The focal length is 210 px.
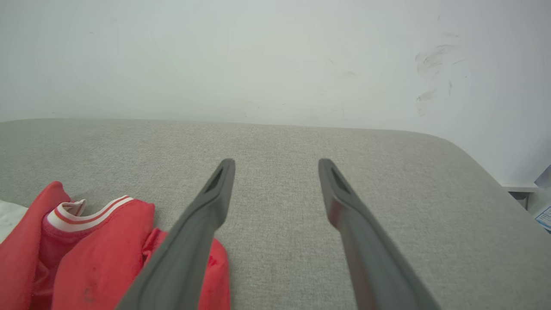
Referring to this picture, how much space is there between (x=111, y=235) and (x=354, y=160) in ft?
1.051

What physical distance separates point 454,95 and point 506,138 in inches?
9.51

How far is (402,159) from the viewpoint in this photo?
340 millimetres

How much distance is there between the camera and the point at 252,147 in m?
0.352

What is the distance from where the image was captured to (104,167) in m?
0.302

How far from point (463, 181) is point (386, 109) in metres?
0.306

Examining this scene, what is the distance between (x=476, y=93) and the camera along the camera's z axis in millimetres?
517

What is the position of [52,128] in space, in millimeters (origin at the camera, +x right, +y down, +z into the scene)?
(-466, -48, 420)

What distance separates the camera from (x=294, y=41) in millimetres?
487

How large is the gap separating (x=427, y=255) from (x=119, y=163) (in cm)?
40.9

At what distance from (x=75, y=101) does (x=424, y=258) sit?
89.4 centimetres

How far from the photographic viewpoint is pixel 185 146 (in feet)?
1.152

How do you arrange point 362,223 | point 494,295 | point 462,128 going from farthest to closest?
point 462,128 > point 494,295 > point 362,223

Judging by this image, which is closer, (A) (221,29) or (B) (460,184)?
(B) (460,184)

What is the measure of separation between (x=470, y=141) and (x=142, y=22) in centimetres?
93.0

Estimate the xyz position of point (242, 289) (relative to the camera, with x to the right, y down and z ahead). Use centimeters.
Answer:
(-2.8, 11.9, 18.0)

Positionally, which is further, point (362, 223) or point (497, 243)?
point (497, 243)

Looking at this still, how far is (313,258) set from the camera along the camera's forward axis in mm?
202

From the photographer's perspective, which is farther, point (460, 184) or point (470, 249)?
point (460, 184)

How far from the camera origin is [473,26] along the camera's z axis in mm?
438

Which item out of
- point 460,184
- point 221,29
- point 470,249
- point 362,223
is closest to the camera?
point 362,223

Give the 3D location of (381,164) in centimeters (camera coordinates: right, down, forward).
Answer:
(16.7, 1.9, 32.6)

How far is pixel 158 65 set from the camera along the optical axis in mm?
537
